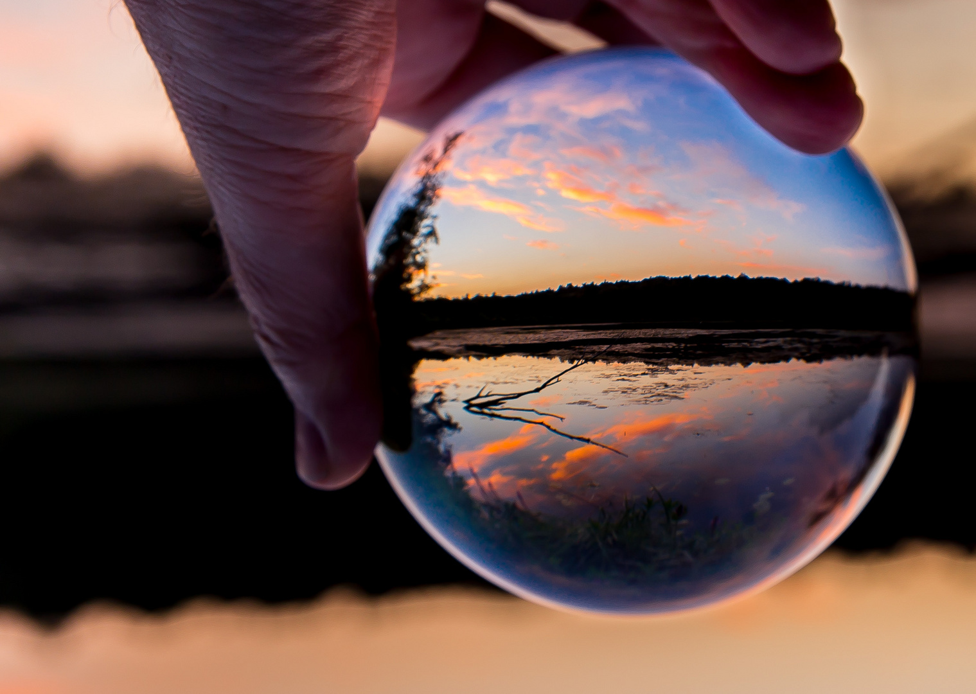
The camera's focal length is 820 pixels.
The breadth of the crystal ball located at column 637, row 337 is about 8.0 centimetres.
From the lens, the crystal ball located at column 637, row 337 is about 10.9 centimetres away.
